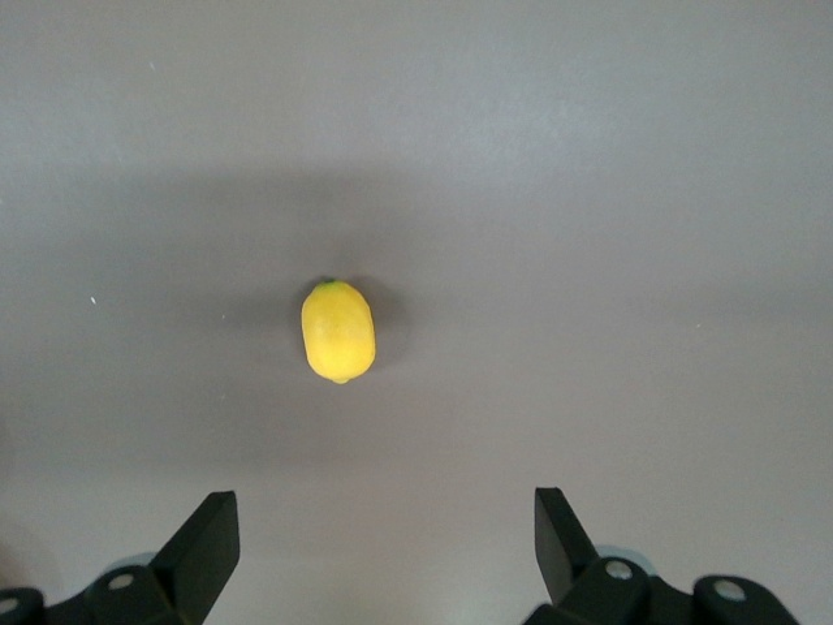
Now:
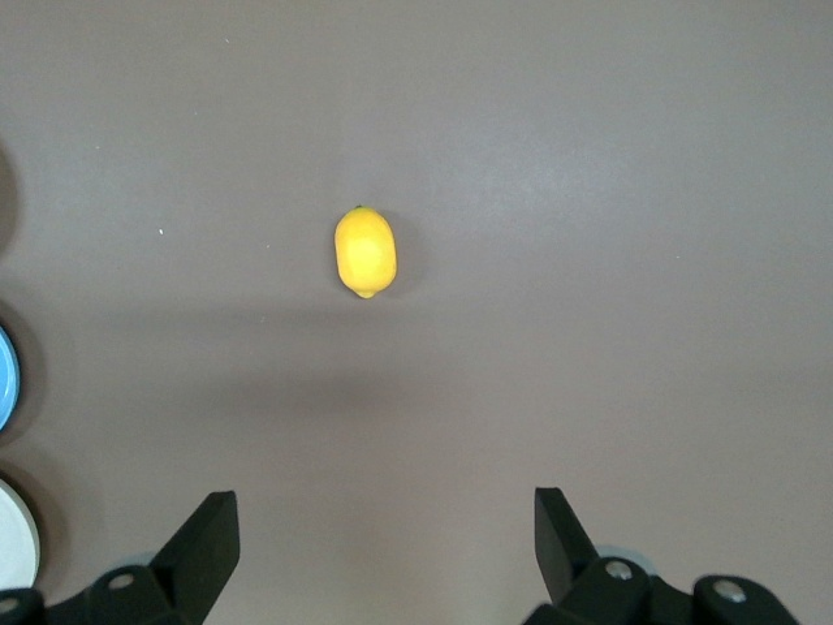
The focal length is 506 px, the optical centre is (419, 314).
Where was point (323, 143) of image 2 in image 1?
[280, 200]
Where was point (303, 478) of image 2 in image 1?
[279, 555]
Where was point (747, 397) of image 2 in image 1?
[760, 470]
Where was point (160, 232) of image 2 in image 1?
[91, 301]
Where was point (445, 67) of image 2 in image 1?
[430, 104]
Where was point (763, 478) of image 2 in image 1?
[767, 546]
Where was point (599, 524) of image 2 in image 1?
hidden
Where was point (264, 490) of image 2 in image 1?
[238, 567]
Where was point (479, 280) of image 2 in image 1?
[470, 355]
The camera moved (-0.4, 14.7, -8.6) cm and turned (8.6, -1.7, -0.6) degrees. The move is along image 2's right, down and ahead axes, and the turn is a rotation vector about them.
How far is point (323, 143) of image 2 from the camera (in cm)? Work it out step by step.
Same point in image 1: (280, 200)
Lens distortion: small
With the camera's turn undone = (280, 200) rotated by (-8.6, 1.7, 0.6) degrees = (300, 277)
Shift in y = 277 - 143 = 134 px
Pixels from centre = 277 - 314 = -37 px
Depth = (focal length * move down - pixels from centre * move ahead) / shift = (506 * 14.7 - (-37) * (-8.6)) / 134 = (7438.2 - 318.2) / 134 = 7120 / 134 = 53.1 cm
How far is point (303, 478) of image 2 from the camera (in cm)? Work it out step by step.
Same point in image 1: (279, 555)
Lens distortion: small
With the camera's turn undone = (279, 555) rotated by (-8.6, 1.7, 0.6) degrees = (280, 652)
Shift in y = 652 - 478 = 174 px
Pixels from centre = 652 - 314 = 338 px
Depth = (focal length * move down - pixels from centre * move ahead) / shift = (506 * 14.7 - 338 * (-8.6)) / 174 = (7438.2 - (-2906.8)) / 174 = 10345 / 174 = 59.5 cm
